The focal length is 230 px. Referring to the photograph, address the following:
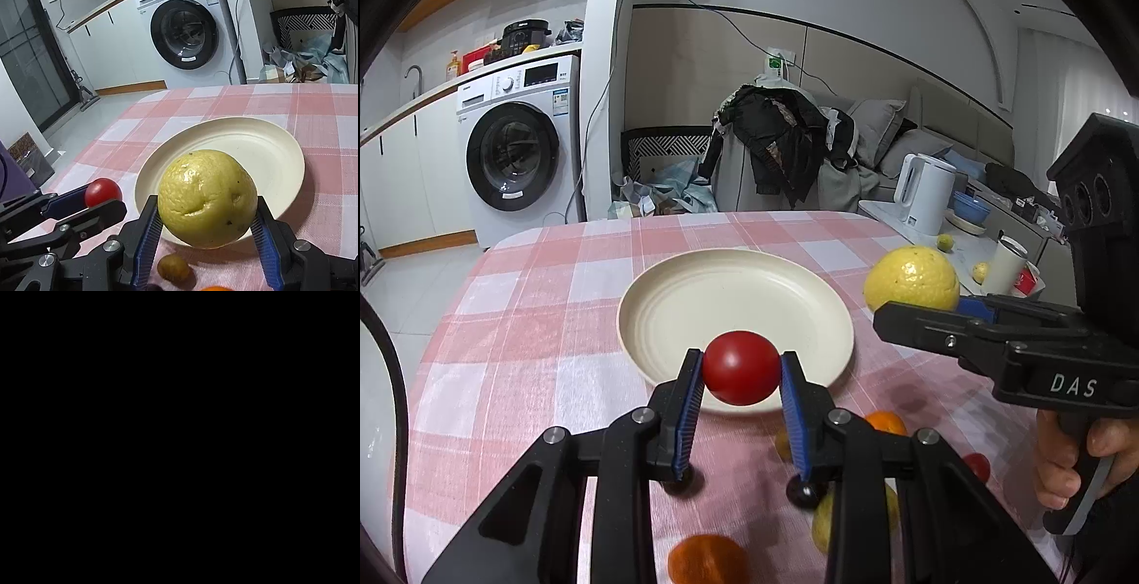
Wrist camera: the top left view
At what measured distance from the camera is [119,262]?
0.244 feet

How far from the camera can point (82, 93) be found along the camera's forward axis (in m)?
2.746

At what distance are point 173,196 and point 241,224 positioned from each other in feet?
0.103

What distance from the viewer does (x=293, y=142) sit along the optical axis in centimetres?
23.9

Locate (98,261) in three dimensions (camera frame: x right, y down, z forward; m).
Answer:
(-0.029, 0.040, 0.068)

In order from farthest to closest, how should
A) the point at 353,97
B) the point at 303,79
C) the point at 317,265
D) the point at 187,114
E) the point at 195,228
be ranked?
the point at 303,79 > the point at 187,114 > the point at 353,97 > the point at 195,228 > the point at 317,265

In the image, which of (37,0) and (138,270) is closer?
(138,270)

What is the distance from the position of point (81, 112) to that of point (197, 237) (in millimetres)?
2861

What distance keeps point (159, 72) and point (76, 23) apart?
1.279 metres

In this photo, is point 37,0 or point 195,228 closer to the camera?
point 195,228

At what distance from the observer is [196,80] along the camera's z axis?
71.95 inches

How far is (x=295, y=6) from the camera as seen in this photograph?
67.60 inches

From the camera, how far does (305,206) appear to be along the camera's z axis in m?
0.197

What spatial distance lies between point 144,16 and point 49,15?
148.5cm

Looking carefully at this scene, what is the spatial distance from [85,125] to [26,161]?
877 mm

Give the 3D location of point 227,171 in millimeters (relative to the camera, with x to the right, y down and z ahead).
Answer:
(20, 11, 94)

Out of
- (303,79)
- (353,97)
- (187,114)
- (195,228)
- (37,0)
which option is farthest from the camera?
(37,0)

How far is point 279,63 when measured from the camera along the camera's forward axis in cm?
151.0

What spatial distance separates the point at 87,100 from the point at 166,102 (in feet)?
8.591

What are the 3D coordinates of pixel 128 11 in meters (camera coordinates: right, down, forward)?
(-0.492, -1.208, 1.783)

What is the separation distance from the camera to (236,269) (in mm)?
175

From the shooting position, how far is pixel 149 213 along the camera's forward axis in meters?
0.102

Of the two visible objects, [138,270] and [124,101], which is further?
[124,101]
